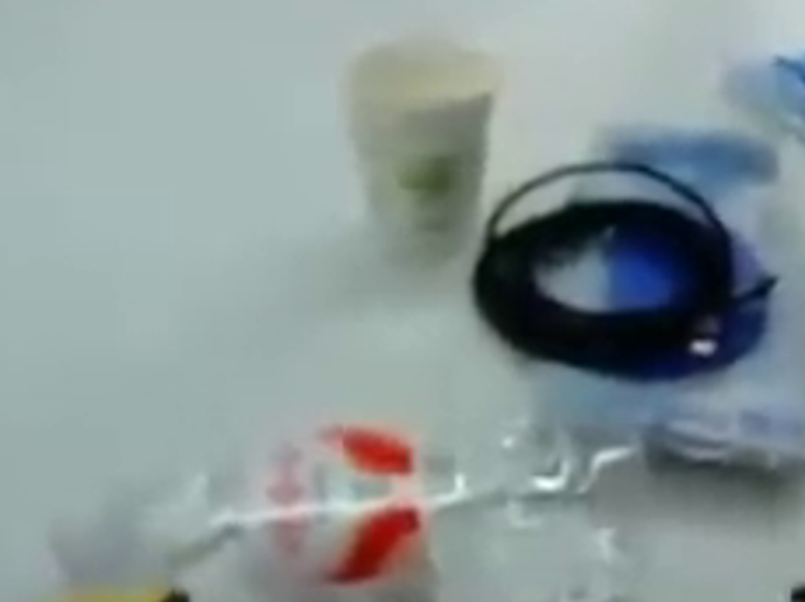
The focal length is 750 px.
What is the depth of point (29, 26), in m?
0.633
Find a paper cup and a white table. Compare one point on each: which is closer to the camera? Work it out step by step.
Paper cup: pixel (421, 131), depth ≈ 30.2 cm
White table: pixel (33, 194), depth ≈ 38.9 cm
Depths: 30.2 < 38.9
Answer: paper cup
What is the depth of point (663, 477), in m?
0.252
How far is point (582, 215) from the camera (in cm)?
34.5
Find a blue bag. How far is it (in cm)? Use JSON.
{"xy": [757, 337], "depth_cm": 29.4}
